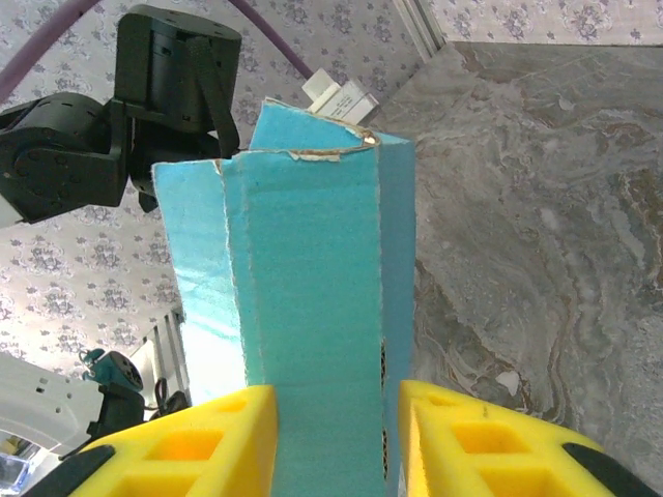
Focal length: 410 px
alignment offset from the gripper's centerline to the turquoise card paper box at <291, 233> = Left: 0.010 m and up: 0.039 m.
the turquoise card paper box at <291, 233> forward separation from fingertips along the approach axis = 0.008 m.
